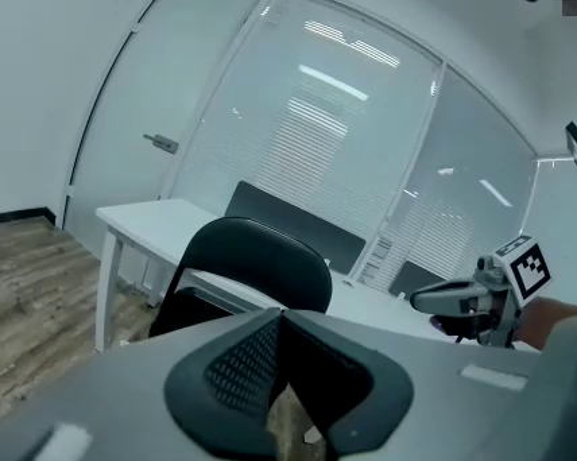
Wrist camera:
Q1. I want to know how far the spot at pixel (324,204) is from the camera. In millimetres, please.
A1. 1133

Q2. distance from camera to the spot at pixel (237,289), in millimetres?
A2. 581

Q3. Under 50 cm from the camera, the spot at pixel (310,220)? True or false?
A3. False

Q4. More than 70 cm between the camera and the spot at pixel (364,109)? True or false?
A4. True

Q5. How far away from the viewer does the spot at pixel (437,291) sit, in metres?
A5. 0.247

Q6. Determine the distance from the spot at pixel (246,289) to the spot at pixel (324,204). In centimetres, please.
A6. 70.7

